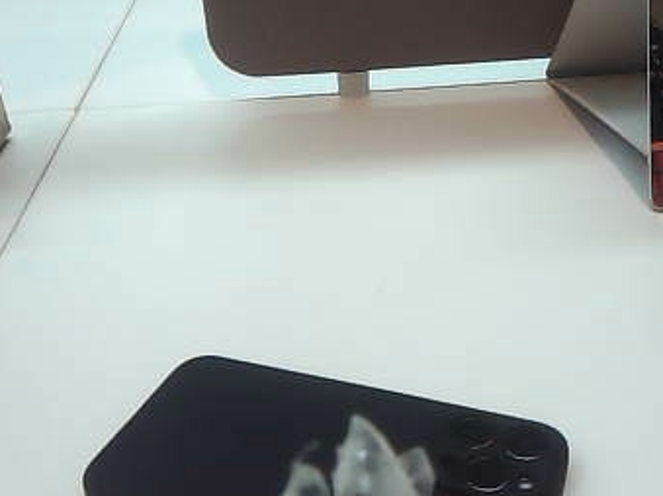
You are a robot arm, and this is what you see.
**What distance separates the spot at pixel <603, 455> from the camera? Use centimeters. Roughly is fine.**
33 cm.

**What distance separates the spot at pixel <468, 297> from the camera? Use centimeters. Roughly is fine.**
42 cm.

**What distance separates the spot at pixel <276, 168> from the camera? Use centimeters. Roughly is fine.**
56 cm.

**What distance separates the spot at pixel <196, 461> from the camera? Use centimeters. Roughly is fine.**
33 cm.

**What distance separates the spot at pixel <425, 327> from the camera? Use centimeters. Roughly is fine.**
41 cm.

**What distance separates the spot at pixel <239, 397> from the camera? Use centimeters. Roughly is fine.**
36 cm.

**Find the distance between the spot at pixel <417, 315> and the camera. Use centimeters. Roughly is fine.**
41 cm.

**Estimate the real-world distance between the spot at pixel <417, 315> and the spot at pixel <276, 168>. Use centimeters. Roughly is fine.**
18 cm.

